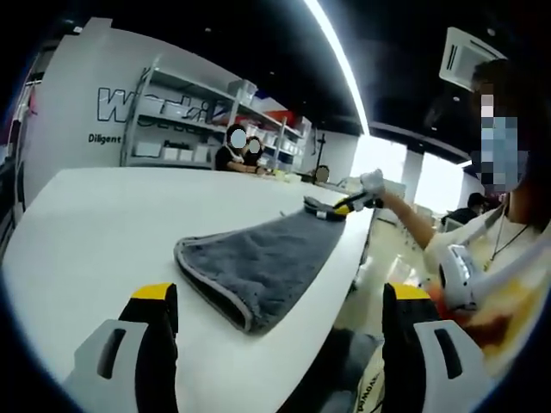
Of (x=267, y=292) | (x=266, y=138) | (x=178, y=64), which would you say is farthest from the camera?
(x=266, y=138)

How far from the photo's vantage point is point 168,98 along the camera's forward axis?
2064 mm

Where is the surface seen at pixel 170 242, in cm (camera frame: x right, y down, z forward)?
(-17.6, 5.8, 25.5)

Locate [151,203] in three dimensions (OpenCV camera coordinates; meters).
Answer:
(-0.326, -0.007, 0.384)

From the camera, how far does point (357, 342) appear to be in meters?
0.36

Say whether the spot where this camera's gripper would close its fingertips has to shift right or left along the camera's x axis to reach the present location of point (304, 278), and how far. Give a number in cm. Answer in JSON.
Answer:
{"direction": "right", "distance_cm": 3.8}

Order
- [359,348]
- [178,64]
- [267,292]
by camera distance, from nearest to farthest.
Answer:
[267,292]
[359,348]
[178,64]

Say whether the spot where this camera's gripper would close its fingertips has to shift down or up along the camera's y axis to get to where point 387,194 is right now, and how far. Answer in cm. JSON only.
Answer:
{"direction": "up", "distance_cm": 8.9}

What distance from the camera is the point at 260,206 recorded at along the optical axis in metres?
0.61

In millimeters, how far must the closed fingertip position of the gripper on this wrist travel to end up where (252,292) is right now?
61

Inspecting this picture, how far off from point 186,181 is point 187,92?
2.56 m

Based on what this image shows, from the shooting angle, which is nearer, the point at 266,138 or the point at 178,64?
the point at 178,64

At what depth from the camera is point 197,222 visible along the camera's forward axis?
1.178ft

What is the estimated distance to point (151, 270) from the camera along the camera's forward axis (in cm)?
17.7

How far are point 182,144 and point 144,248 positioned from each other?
298.4cm

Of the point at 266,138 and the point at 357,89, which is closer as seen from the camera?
the point at 357,89

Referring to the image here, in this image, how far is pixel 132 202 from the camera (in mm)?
352

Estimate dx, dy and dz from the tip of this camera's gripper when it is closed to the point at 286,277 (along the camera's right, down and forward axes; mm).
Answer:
(13, 43, 103)

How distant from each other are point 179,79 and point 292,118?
151.93 inches

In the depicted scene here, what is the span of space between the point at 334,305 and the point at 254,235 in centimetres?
19.1

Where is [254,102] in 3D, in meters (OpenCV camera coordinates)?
(-0.443, -1.895, 2.942)

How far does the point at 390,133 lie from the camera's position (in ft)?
15.99

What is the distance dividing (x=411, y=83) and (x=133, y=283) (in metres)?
3.90

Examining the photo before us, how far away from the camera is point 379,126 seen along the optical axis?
4.55 m

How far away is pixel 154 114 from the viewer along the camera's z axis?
64.54 inches

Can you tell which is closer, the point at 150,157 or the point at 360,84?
the point at 150,157

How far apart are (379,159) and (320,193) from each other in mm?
5142
